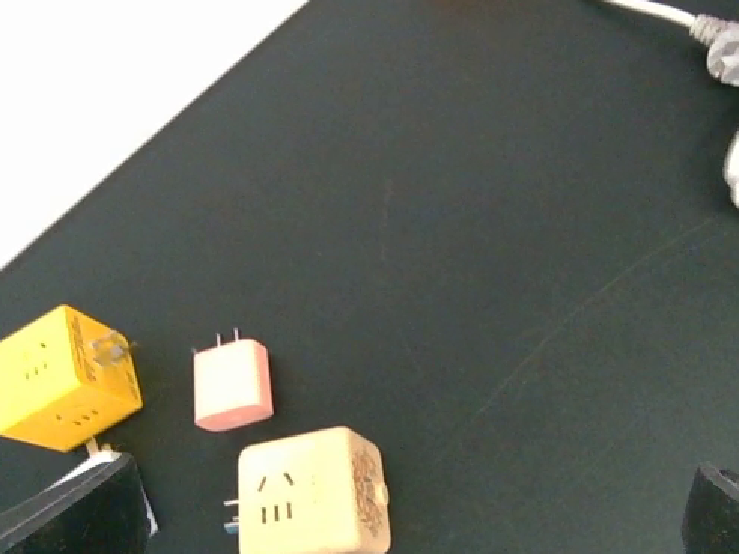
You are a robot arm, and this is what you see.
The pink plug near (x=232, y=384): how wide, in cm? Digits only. 4.6
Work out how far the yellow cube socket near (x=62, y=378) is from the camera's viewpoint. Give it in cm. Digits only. 33.3
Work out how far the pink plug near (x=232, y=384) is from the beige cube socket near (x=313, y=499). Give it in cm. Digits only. 10.3
